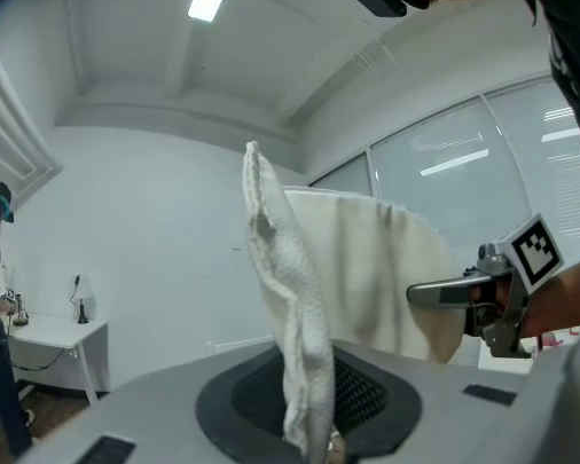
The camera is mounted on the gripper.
The spot at x=178, y=222 or the spot at x=151, y=286, which one's closer?
spot at x=151, y=286
how far apart the spot at x=178, y=222 and the spot at x=229, y=293
Report lengths in meters. Leave out the unit.
0.86
How distant is the spot at x=151, y=286 from the spot at x=353, y=107 (meters)? Leave out the unit.
2.94
distance from camera to the spot at x=229, y=293 (meters)? Leave out the unit.
1.63
Can you measure the spot at x=259, y=133 to the spot at x=150, y=253 (meters)? Leave out the unit.
2.12
